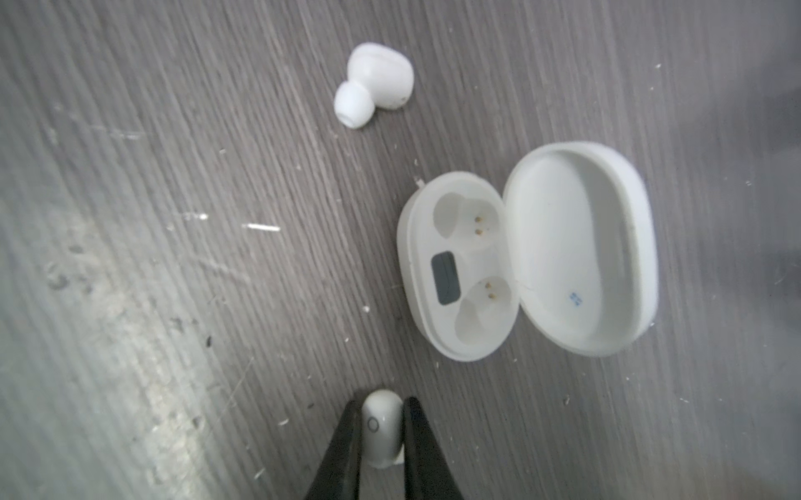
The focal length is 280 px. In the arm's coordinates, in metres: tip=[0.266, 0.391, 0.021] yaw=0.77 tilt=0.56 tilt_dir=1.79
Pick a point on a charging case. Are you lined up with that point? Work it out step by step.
Charging case: pixel (552, 248)
Where the gripper would land: (379, 413)
Offset right in the picture ~ 0.049 m
Offset up in the picture ~ 0.051 m
Picture right, in the arm's axes = (cos(yaw), sin(yaw)) = (cos(0.77), sin(0.77)) = (0.718, 0.696)
Picture up, in the arm's axes = (-sin(yaw), cos(yaw)) = (-0.696, 0.718)
Move = offset right * picture right + offset up * picture up = 0.049 * (0.718, 0.696) + 0.051 * (-0.696, 0.718) = (0.000, 0.071) m
Target = tip + move = (0.266, 0.391) + (0.000, 0.071) = (0.266, 0.462) m
Distance to move = sqrt(0.000**2 + 0.071**2) = 0.071 m
Lined up (within 0.02 m)? 0.071 >= 0.02, so no
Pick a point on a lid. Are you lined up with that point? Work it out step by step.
Lid: pixel (580, 223)
Where the gripper would land: (379, 413)
Offset right in the picture ~ 0.049 m
Offset up in the picture ~ 0.057 m
Picture right, in the arm's axes = (cos(yaw), sin(yaw)) = (cos(0.77), sin(0.77)) = (0.718, 0.696)
Picture up, in the arm's axes = (-sin(yaw), cos(yaw)) = (-0.696, 0.718)
Move = offset right * picture right + offset up * picture up = 0.049 * (0.718, 0.696) + 0.057 * (-0.696, 0.718) = (-0.004, 0.075) m
Target = tip + move = (0.266, 0.391) + (-0.004, 0.075) = (0.262, 0.466) m
Distance to move = sqrt((-0.004)**2 + 0.075**2) = 0.075 m
Lined up (within 0.02 m)? 0.075 >= 0.02, so no
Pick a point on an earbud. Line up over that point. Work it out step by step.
Earbud: pixel (379, 84)
Where the gripper would land: (379, 413)
Offset right in the picture ~ -0.002 m
Offset up in the picture ~ 0.099 m
Picture right, in the arm's axes = (cos(yaw), sin(yaw)) = (cos(0.77), sin(0.77)) = (0.718, 0.696)
Picture up, in the arm's axes = (-sin(yaw), cos(yaw)) = (-0.696, 0.718)
Move = offset right * picture right + offset up * picture up = -0.002 * (0.718, 0.696) + 0.099 * (-0.696, 0.718) = (-0.070, 0.070) m
Target = tip + move = (0.266, 0.391) + (-0.070, 0.070) = (0.196, 0.461) m
Distance to move = sqrt((-0.070)**2 + 0.070**2) = 0.099 m
Lined up before moving (within 0.02 m)? 0.099 >= 0.02, so no
